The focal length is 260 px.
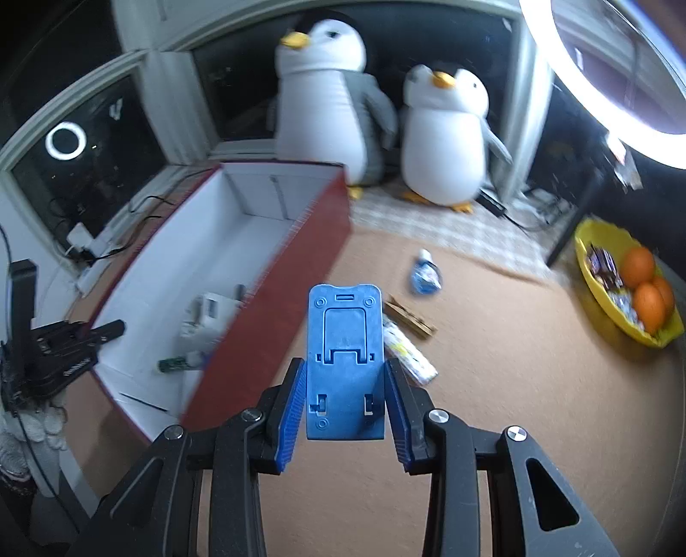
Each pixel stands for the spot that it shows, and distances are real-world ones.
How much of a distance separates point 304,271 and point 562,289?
1.082 feet

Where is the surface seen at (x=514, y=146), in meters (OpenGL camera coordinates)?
(0.251, 0.223, -0.283)

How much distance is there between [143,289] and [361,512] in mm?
330

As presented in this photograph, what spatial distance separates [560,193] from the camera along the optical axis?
262 millimetres

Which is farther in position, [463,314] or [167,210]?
[167,210]

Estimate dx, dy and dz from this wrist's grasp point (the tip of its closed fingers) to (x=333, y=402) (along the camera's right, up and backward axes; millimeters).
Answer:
(-6, -10, 18)

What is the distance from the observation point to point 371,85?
0.277 metres

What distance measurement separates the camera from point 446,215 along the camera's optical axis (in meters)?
0.353

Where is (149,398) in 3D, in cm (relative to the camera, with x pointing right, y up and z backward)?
(-23.2, -12.0, -23.6)

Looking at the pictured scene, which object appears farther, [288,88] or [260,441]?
[288,88]

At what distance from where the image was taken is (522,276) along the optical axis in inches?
11.00

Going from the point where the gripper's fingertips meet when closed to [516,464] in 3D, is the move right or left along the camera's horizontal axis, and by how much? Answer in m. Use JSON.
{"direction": "right", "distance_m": 0.044}

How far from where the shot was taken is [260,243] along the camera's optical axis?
0.347 m

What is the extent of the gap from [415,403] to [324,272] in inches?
8.77

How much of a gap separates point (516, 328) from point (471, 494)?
26.1 cm

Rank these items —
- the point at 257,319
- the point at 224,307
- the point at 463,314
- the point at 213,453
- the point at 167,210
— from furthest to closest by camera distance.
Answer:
the point at 167,210 → the point at 463,314 → the point at 224,307 → the point at 257,319 → the point at 213,453

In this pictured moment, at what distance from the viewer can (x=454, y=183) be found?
1.014 ft

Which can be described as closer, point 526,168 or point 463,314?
point 463,314

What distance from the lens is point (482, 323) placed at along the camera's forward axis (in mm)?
256

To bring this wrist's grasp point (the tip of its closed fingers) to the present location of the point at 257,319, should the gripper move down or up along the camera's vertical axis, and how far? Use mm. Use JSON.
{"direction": "up", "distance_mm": 21}

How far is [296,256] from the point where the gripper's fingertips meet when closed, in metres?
0.121

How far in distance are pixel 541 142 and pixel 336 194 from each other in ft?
1.113

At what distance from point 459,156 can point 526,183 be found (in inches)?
6.90

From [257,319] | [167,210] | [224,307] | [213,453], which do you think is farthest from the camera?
[167,210]

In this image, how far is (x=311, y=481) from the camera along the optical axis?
191mm

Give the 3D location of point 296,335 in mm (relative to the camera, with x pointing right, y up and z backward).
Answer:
(-49, -39, -265)

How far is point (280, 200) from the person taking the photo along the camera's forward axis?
338 millimetres
